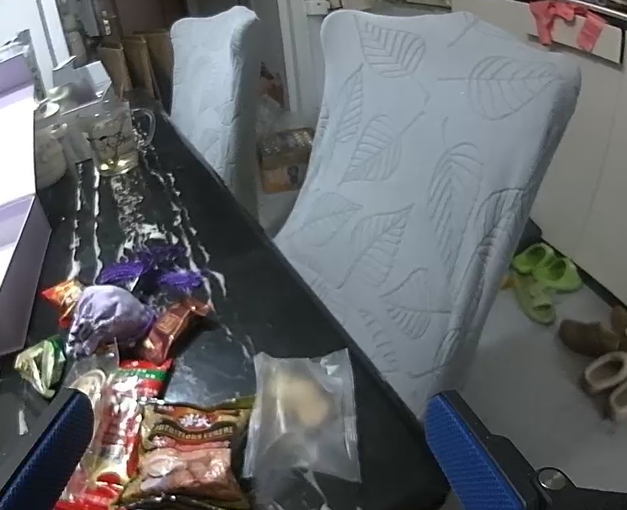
Operator: Pixel <20, 356> — depth? Use cm.
Robot: Around 27.3cm.
Operator: Pixel <308, 254> — depth? Use cm.
Robot: Around 69.0cm.
Operator: Pixel <531, 349> — depth? Use cm.
Robot: Around 116.0cm.
